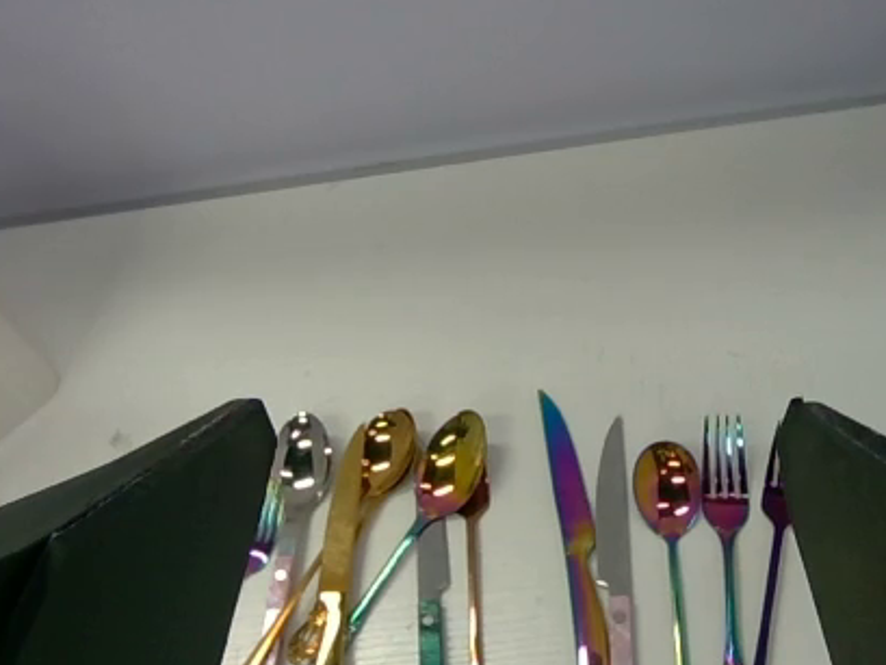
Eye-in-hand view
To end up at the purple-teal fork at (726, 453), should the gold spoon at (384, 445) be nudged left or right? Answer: right
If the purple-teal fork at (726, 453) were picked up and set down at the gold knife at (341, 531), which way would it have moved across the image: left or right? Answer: left
